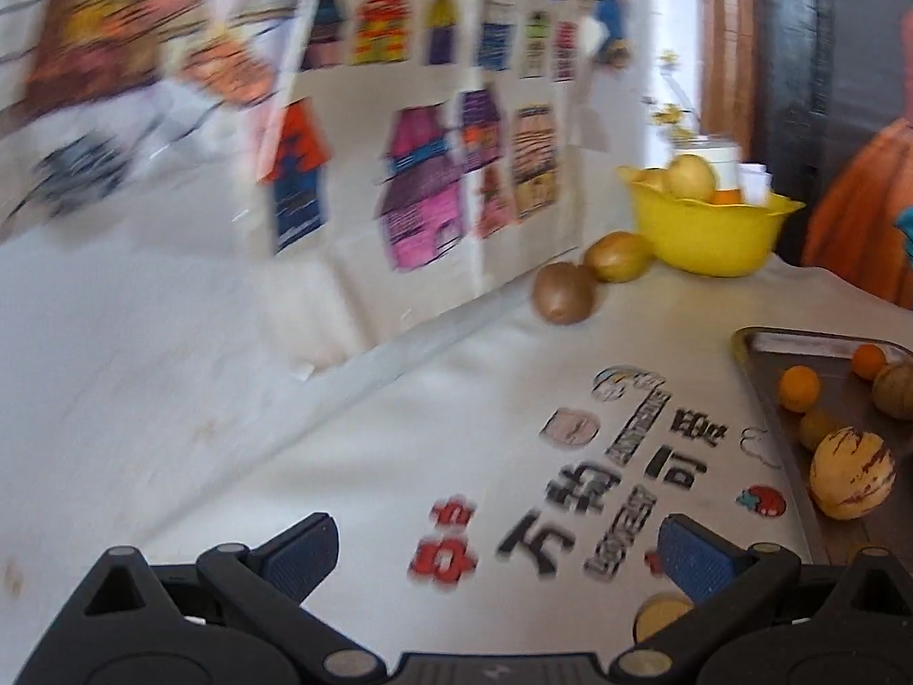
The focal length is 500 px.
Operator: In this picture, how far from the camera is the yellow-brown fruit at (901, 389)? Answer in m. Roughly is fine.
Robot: It's roughly 0.29 metres from the lens.
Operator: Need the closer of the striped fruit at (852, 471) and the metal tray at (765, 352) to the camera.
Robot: The striped fruit, by the look of it.
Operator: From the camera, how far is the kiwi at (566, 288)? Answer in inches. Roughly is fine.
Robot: The depth is 16 inches.
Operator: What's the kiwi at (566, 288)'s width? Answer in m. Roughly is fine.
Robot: 0.06 metres, roughly.
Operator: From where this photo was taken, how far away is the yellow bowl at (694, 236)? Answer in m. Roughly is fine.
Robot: Estimated at 0.49 metres.
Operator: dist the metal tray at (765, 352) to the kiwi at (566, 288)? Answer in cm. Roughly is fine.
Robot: About 18 centimetres.
